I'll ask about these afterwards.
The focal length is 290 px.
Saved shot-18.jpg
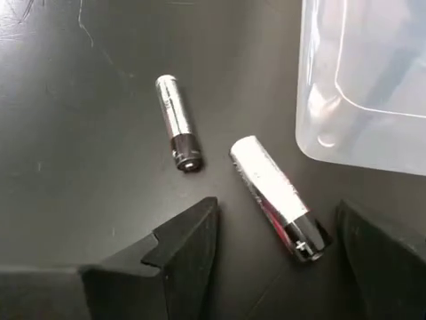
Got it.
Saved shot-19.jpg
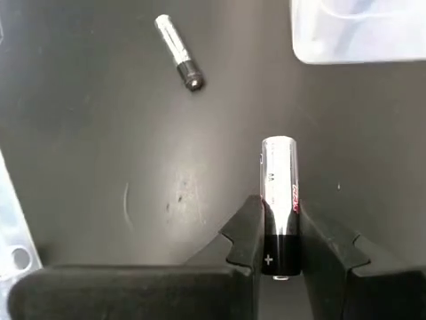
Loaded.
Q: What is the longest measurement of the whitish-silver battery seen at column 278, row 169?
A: 4.2 cm.
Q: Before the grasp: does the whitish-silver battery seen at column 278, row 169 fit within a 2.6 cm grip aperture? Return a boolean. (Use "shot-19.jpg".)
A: True
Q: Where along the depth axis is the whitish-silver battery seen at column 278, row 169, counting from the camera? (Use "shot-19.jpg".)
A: 9.1 cm.
